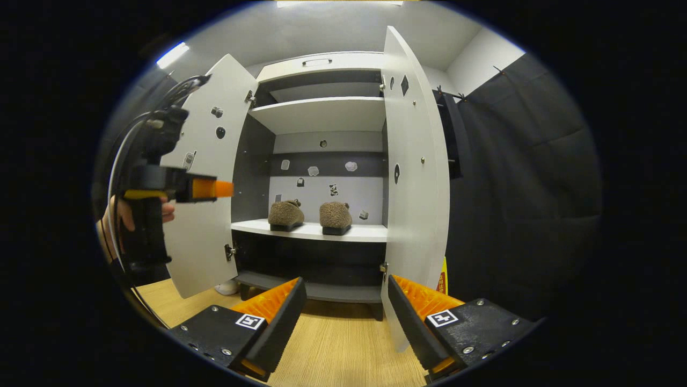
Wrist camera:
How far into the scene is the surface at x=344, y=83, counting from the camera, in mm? 557 millimetres
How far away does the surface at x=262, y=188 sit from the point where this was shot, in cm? 69.0 centimetres
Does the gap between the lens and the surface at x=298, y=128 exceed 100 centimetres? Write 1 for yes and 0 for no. 0
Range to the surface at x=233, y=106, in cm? 39.4 centimetres
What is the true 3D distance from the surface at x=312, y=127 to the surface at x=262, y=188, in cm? 37.5 centimetres
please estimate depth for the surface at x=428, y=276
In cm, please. 15.0 centimetres
